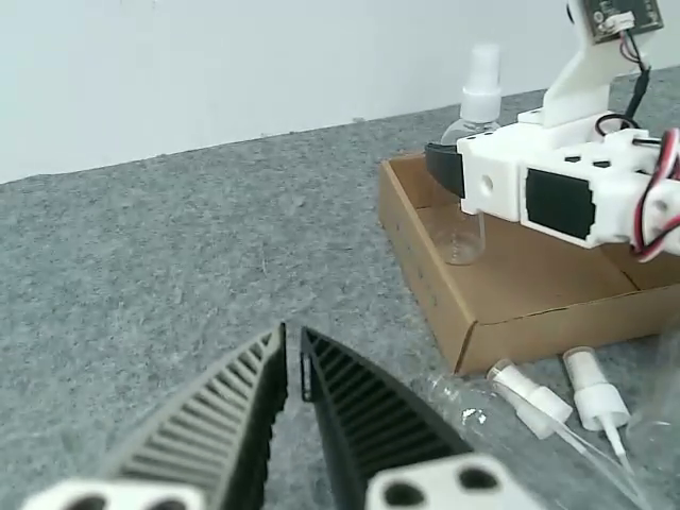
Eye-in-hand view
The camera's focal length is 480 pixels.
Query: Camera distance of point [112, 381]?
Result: 10.3 inches.
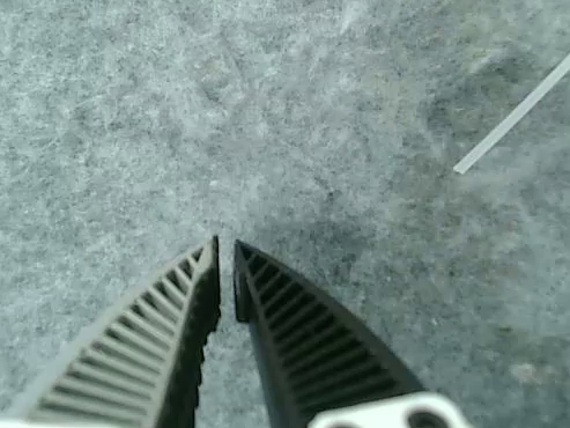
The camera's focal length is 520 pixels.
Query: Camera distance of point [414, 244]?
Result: 5.7 inches.
